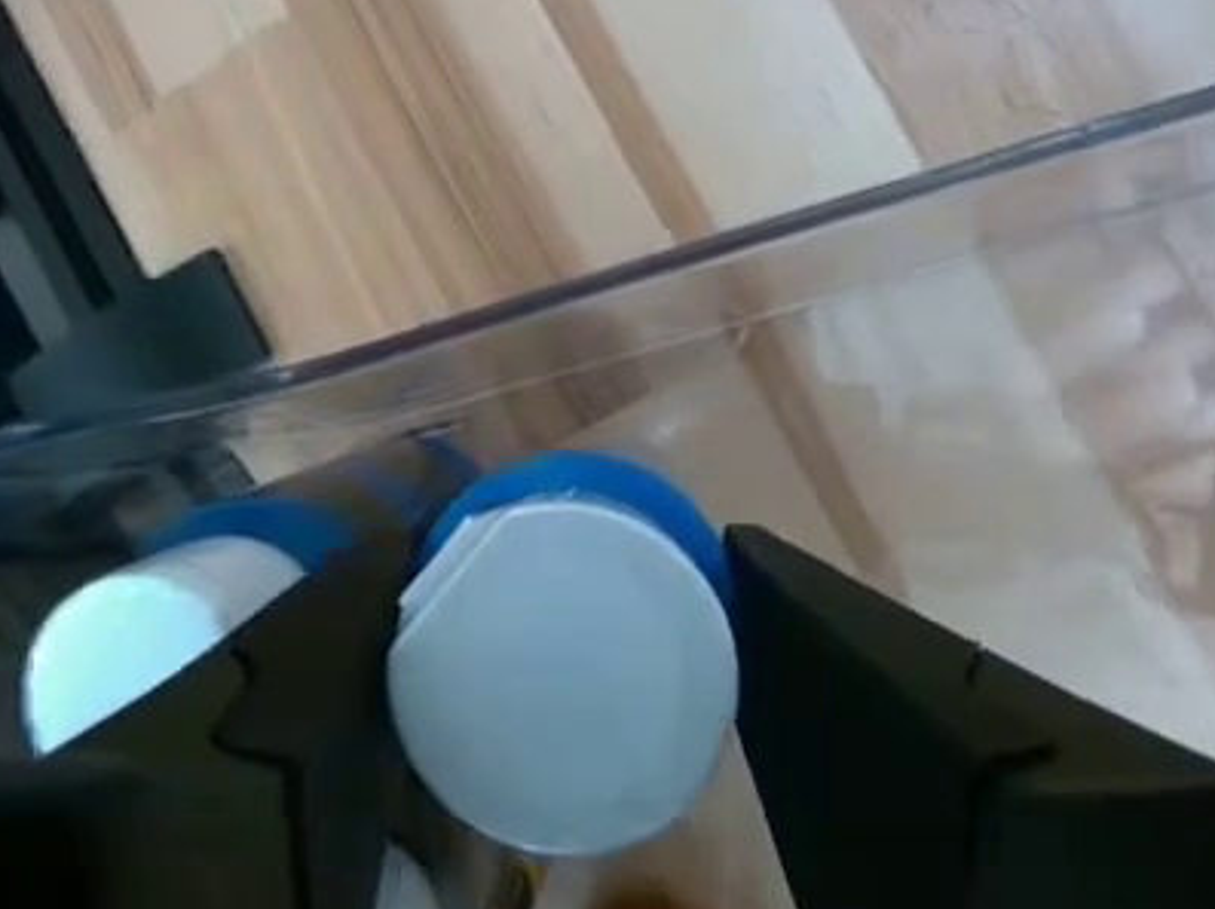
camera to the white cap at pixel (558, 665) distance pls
About 3.0in
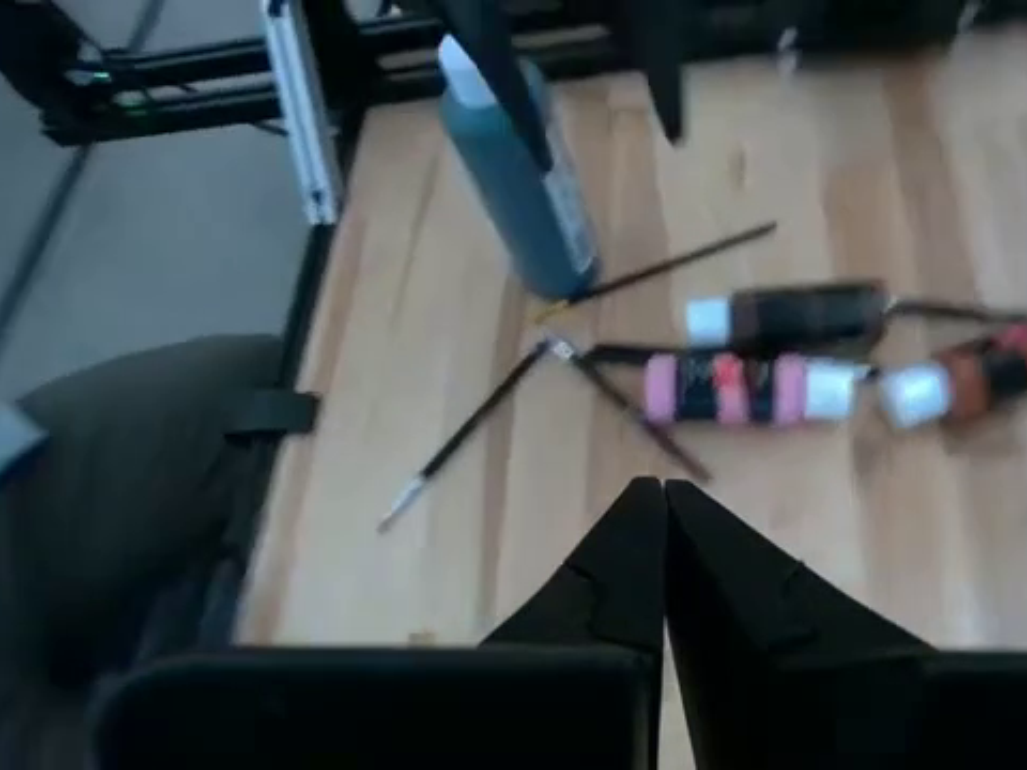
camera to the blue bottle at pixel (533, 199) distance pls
About 13.3in
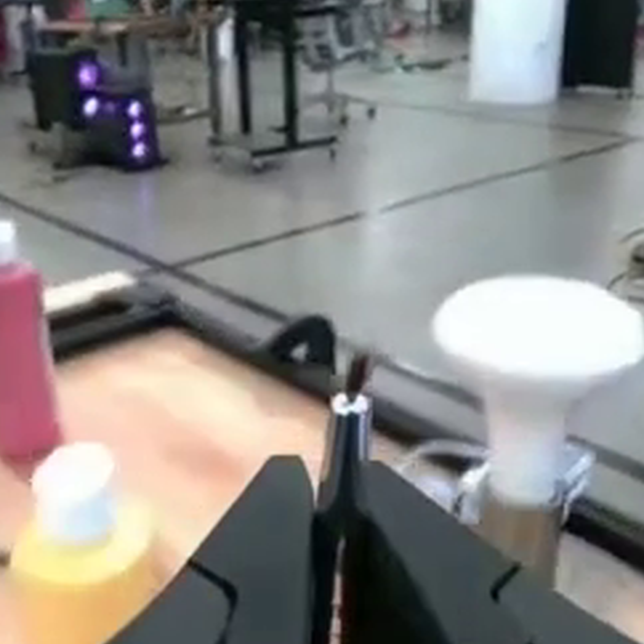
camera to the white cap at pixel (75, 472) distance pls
About 11.6in
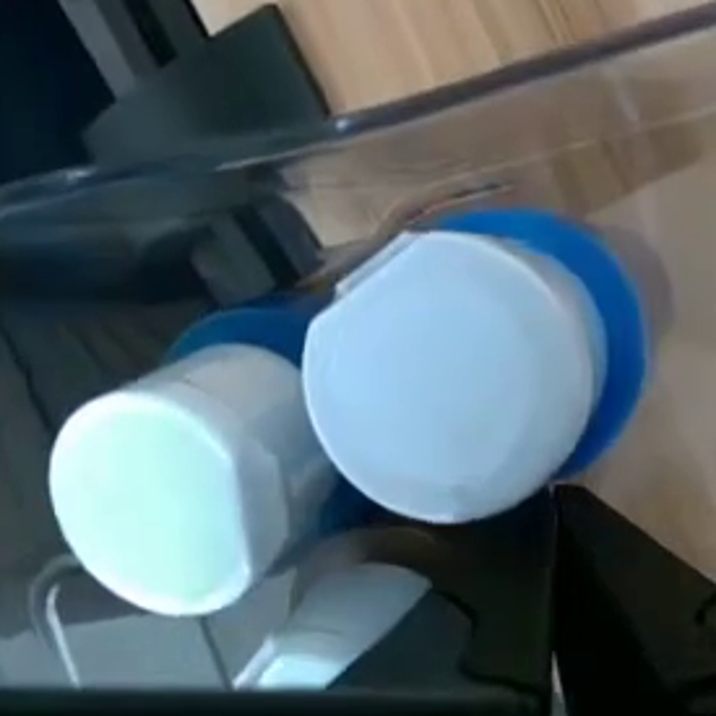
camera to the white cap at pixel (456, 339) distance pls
About 3.3in
